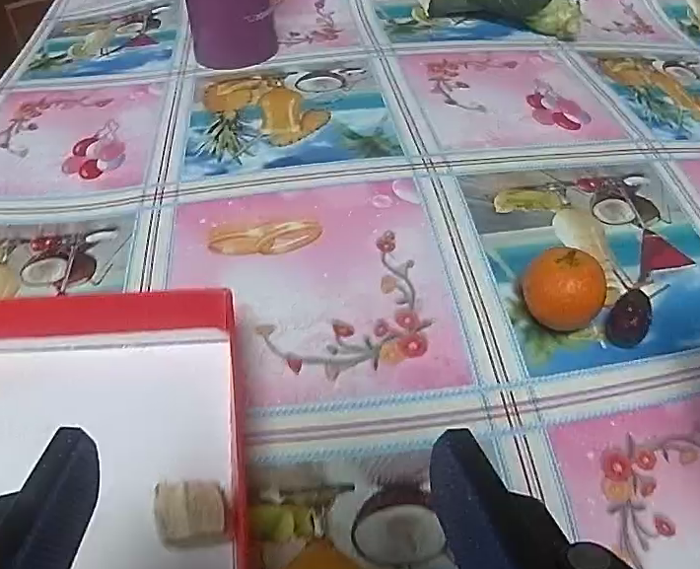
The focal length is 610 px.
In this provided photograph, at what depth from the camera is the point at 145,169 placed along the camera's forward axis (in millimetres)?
335

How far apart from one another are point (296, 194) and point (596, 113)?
8.29 inches

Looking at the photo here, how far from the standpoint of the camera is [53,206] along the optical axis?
0.313m

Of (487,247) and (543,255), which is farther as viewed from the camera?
(487,247)

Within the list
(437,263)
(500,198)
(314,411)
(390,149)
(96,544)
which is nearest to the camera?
(96,544)

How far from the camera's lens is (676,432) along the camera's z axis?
0.212 meters

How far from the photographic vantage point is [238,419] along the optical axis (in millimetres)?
193

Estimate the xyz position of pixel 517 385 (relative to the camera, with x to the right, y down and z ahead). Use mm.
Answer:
(66, 39, 231)

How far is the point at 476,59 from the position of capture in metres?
0.420

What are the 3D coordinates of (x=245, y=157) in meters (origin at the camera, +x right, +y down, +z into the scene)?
(-0.058, -0.073, 0.338)

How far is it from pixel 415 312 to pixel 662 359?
0.364 feet

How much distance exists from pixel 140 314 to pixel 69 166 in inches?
6.56

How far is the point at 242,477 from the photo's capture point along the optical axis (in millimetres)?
176

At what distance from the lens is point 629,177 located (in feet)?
1.048

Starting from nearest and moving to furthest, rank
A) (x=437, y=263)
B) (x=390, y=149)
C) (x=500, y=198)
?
1. (x=437, y=263)
2. (x=500, y=198)
3. (x=390, y=149)

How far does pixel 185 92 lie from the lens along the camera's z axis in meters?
0.397

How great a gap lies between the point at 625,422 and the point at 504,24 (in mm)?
368

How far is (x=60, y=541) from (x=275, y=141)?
0.292 meters

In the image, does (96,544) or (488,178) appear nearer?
(96,544)

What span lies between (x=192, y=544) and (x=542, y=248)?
204 millimetres

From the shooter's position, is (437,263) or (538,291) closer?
(538,291)

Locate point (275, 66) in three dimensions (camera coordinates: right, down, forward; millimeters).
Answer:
(-51, -158, 419)

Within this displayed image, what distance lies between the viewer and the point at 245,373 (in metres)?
0.237
